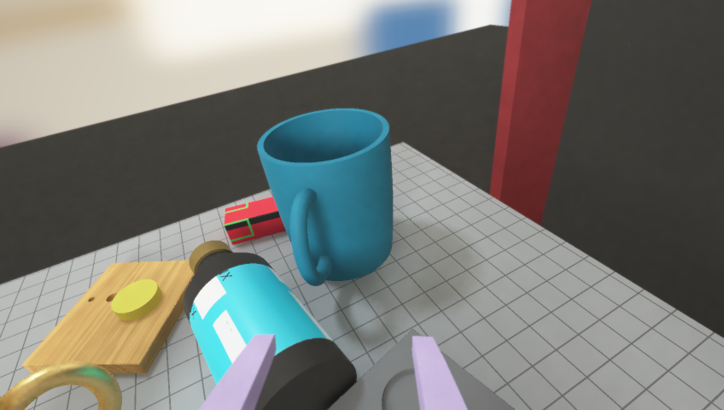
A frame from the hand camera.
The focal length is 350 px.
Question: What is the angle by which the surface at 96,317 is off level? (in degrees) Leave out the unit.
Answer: 0

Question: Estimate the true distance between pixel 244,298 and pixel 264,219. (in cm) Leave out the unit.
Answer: 13.3

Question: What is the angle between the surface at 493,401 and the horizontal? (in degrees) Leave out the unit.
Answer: 0

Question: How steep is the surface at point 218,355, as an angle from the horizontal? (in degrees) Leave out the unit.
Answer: 49

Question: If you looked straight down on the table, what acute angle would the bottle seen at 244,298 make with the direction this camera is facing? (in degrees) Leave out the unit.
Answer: 33

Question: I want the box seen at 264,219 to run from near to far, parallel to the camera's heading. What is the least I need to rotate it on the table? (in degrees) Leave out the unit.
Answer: 79

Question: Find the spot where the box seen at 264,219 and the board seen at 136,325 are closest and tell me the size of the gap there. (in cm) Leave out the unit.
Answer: 3.0

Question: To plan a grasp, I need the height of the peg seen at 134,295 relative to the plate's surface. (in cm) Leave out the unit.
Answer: 0.8

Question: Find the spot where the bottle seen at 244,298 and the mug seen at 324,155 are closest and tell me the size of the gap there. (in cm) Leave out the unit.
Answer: 1.0

